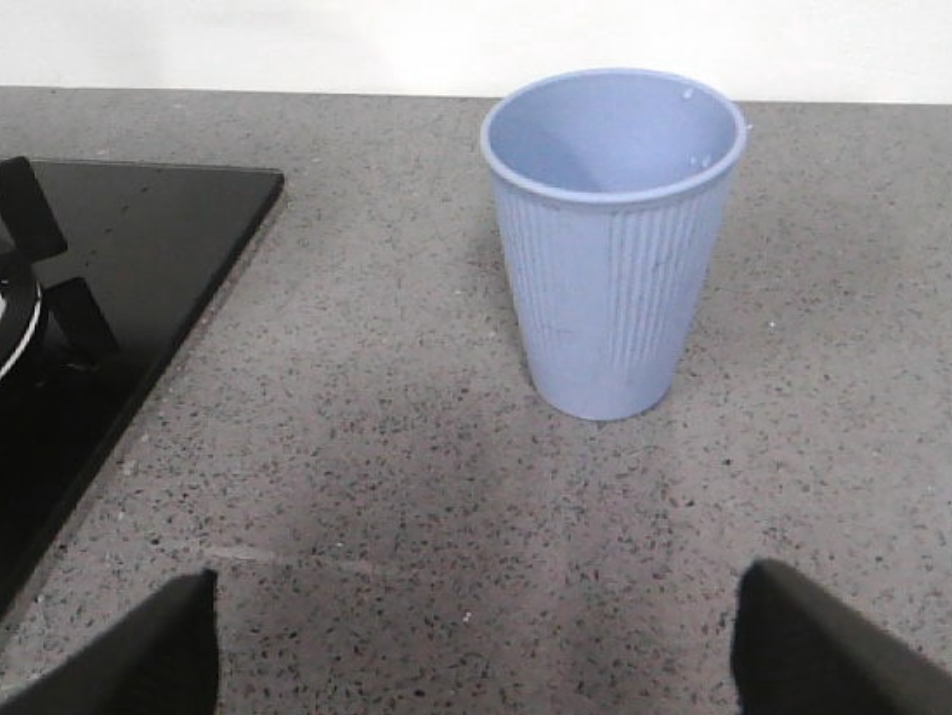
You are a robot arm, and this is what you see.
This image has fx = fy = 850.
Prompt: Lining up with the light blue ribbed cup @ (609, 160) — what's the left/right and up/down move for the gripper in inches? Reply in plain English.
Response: Slide 1.9 inches right and 1.7 inches up.

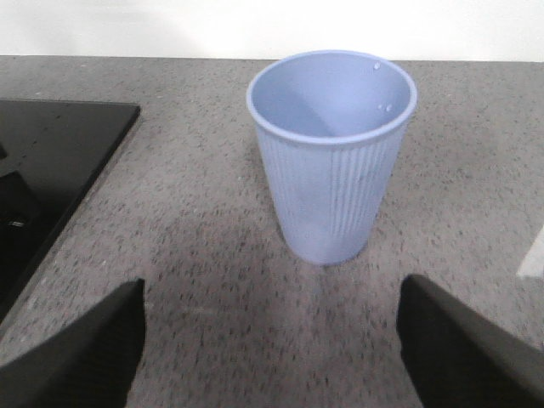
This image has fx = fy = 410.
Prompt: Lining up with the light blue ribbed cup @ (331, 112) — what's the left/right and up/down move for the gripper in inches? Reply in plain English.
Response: Slide 1.4 inches right and 1.1 inches up.

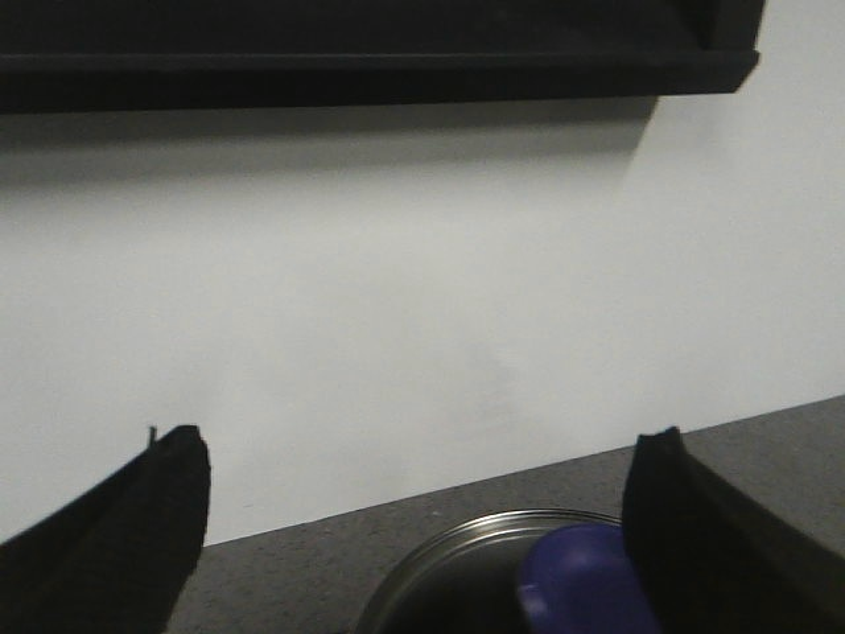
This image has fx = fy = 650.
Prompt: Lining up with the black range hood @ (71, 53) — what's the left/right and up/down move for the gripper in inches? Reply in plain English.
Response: Slide 5.3 inches left and 2.7 inches up.

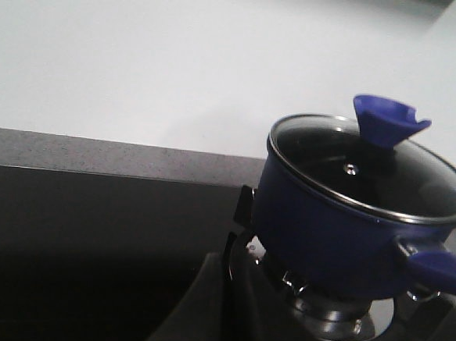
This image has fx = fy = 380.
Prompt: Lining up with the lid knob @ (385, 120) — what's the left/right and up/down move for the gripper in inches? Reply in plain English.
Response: Slide 4.5 inches right and 0.3 inches up.

